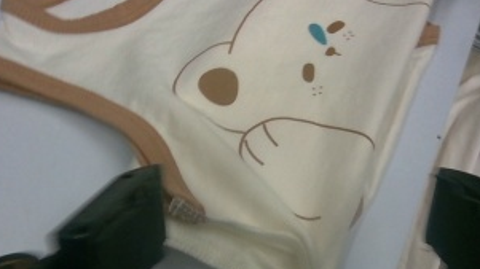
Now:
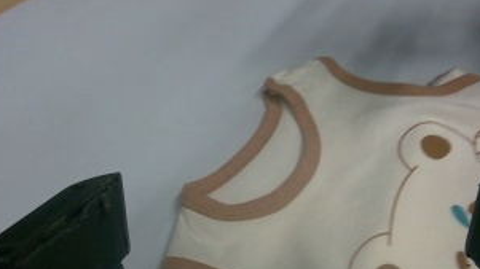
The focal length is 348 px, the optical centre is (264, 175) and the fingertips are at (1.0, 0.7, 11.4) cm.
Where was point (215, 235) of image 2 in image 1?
[40, 43]
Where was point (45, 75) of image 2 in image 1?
out of view
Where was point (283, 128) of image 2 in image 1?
out of view
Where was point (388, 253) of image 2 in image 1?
[225, 59]
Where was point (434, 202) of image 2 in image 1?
[290, 20]
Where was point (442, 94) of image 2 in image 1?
out of view
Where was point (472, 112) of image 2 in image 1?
out of view
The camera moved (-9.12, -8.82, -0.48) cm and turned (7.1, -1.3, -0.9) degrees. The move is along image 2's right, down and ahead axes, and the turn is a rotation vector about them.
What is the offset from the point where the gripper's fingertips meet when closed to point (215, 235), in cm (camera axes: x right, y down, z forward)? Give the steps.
In image 1: (40, 43)
Lens distortion: small
Corrected for the turn = (40, 43) rotated by (-7.1, 1.3, 0.9) degrees = (61, 89)
Shift in x = 61 - 215 = -154 px
Pixels from centre = 61 - 264 = -203 px
Depth = (focal length * move right - pixels from centre * move ahead) / shift = (348 * (-9.12) - (-203) * (-0.48)) / (-154) = (-3173.76 - 97.44) / (-154) = -3271.2 / (-154) = 21.2 cm
Right of the camera = (x - centre x) * depth / focal length = (215 - 264) * 21.2 / 348 = -3.0 cm
Down from the camera = (y - centre y) * depth / focal length = (235 - 175) * 21.2 / 348 = 3.7 cm
Offset = (right, down, depth) - fingertips = (-3.0, 3.7, 21.2) - (1.0, 0.7, 11.4) = (-4.0, 3.0, 9.8) cm
Is that point where the fingertips would close? no
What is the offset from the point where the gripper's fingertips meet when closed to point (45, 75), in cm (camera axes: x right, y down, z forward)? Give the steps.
In image 1: out of view, so can't triangulate
Depth: about 27.0 cm
Right of the camera: about -17.2 cm
Down from the camera: about -7.9 cm
Offset = (right, down, depth) - fingertips = (-17.2, -7.9, 27.0) - (1.0, 0.7, 11.4) = (-18.2, -8.6, 15.6) cm
Is that point where the fingertips would close? no
